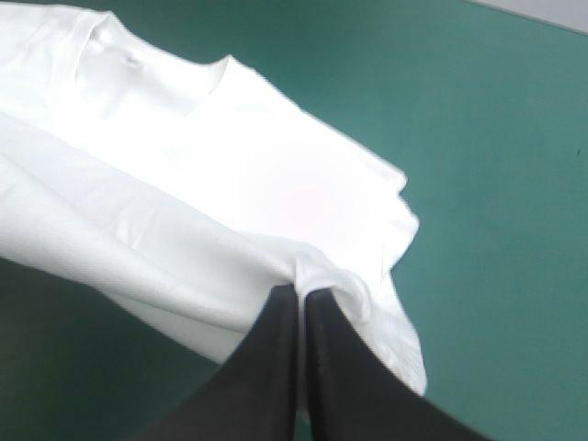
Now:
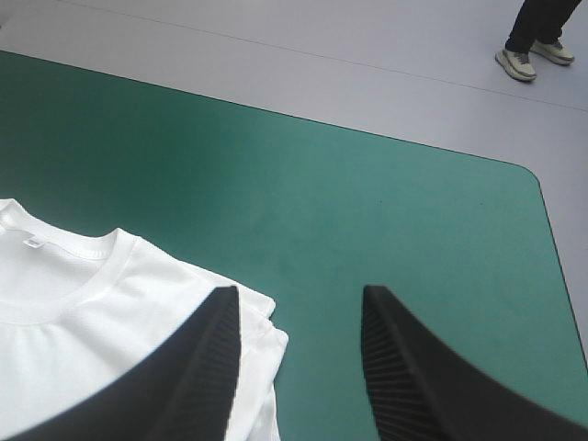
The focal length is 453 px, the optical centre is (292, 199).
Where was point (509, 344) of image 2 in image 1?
out of view
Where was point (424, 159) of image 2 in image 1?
out of view
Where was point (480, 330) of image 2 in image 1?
out of view
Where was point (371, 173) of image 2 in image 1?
[565, 100]
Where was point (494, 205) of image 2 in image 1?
out of view
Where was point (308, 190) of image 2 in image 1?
[454, 123]
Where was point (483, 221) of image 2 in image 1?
out of view
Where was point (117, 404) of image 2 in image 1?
on the gripper
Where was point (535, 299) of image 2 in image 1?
out of view
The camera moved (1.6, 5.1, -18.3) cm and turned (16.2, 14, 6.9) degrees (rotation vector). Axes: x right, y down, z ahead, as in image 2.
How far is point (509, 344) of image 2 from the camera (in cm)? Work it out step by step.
Same point in image 1: out of view, so can't triangulate
Depth ≈ 48.3 cm
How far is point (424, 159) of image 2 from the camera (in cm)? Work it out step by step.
Same point in image 1: out of view, so can't triangulate
Depth ≈ 67.3 cm
